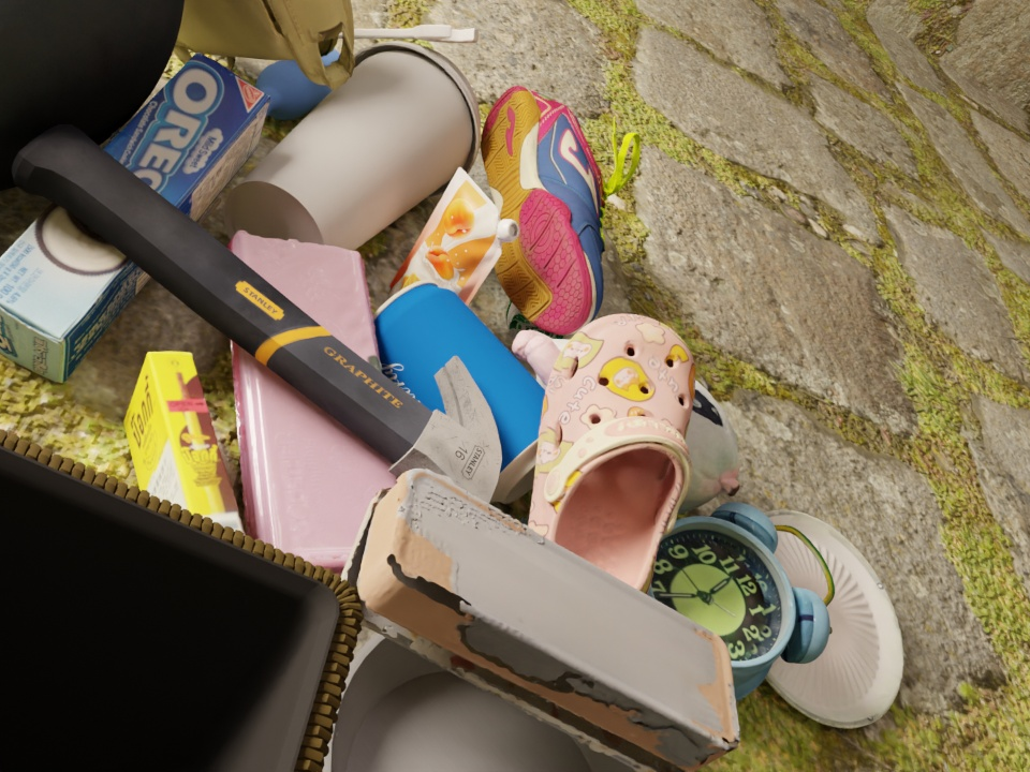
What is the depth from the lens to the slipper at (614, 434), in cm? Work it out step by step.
Edge pixels: (610, 314), (633, 588)
Actual size parallel to the image plane ≈ 16.0 cm
Size in pixels = √((633 − 610)² + (588 − 314)²) = 275 px
Focal length ≈ 980 px
Distance from the camera = focal length × actual size ÷ size in pixels = 980 × 16.0 ÷ 275 = 57.0 cm
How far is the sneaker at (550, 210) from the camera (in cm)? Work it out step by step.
Edge pixels: (532, 91), (561, 335)
Actual size parallel to the image plane ≈ 19.0 cm
Size in pixels = √((561 − 532)² + (335 − 91)²) = 246 px
Distance from the camera = focal length × actual size ÷ size in pixels = 980 × 19.0 ÷ 246 = 75.7 cm
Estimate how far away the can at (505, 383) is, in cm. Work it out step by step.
Edge pixels: (382, 304), (530, 489)
Actual size parallel to the image plane ≈ 15.8 cm
Size in pixels = √((530 − 382)² + (489 − 304)²) = 237 px
Distance from the camera = focal length × actual size ÷ size in pixels = 980 × 15.8 ÷ 237 = 65.3 cm
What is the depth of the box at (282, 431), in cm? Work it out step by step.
Edge pixels: (297, 242), (325, 568)
Actual size parallel to the image plane ≈ 19.7 cm
Size in pixels = √((325 − 297)² + (568 − 242)²) = 327 px
Distance from the camera = focal length × actual size ÷ size in pixels = 980 × 19.7 ÷ 327 = 59.0 cm
